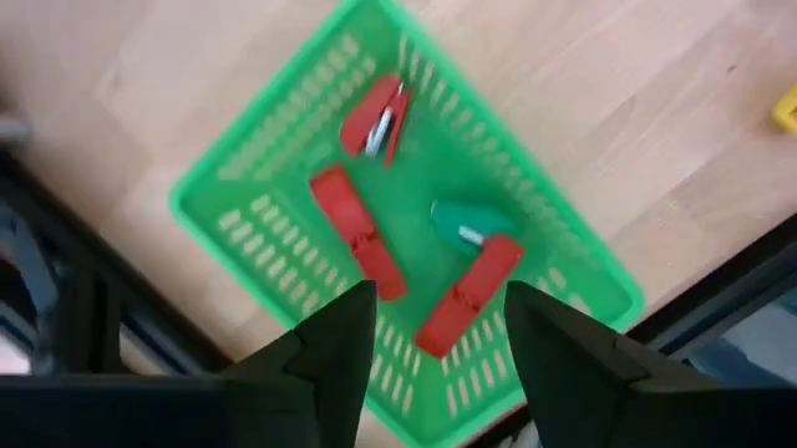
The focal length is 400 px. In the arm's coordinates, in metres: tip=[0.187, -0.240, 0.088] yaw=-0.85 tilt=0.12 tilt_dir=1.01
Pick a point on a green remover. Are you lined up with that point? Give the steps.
Green remover: at (467, 227)
Going straight down, the gripper lands at: (430, 223)
Error right in the picture ≈ 0.018 m
Error up in the picture ≈ 0.000 m
Picture right, in the arm's axes = (cos(yaw), sin(yaw)) = (cos(-0.85), sin(-0.85)) = (0.660, -0.751)
Picture up, in the arm's axes = (-sin(yaw), cos(yaw)) = (0.751, 0.660)
Move = error right × picture right + error up × picture up = 0.018 × (0.660, -0.751) + 0.000 × (0.751, 0.660) = (0.012, -0.014) m
New position = tip + move = (0.187, -0.240) + (0.012, -0.014) = (0.199, -0.254) m
Length of the move = √(0.012² + (-0.014)²) = 0.018 m
Lined up (within 0.02 m)? 0.018 < 0.02, so yes
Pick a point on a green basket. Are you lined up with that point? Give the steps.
Green basket: at (255, 218)
Going straight down, the gripper lands at: (430, 223)
Error right in the picture ≈ -0.081 m
Error up in the picture ≈ 0.006 m
Picture right, in the arm's axes = (cos(yaw), sin(yaw)) = (cos(-0.85), sin(-0.85)) = (0.660, -0.751)
Picture up, in the arm's axes = (-sin(yaw), cos(yaw)) = (0.751, 0.660)
Move = error right × picture right + error up × picture up = -0.081 × (0.660, -0.751) + 0.006 × (0.751, 0.660) = (-0.049, 0.065) m
New position = tip + move = (0.187, -0.240) + (-0.049, 0.065) = (0.138, -0.175) m
Length of the move = √((-0.049)² + 0.065²) = 0.081 m
Lined up (within 0.02 m)? 0.081 ≥ 0.02, so no
